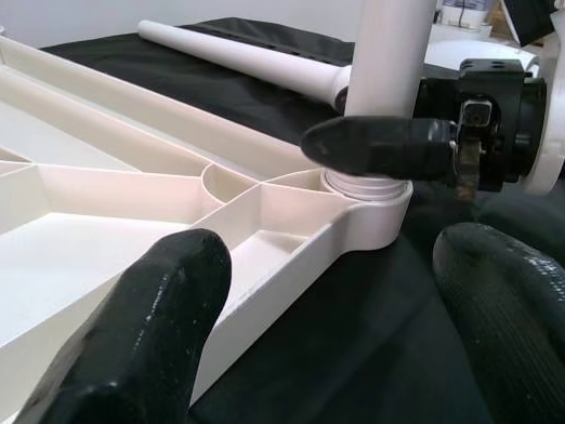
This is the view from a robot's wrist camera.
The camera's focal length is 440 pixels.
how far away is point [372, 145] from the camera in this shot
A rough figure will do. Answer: ~8 inches
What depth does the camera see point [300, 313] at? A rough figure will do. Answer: ~9 inches
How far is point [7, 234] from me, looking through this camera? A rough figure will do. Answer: ~9 inches
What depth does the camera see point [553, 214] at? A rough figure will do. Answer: ~12 inches
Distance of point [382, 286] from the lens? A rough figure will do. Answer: ~9 inches
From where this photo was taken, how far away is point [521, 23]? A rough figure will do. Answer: ~7 inches
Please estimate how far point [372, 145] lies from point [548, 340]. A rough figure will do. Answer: ~6 inches
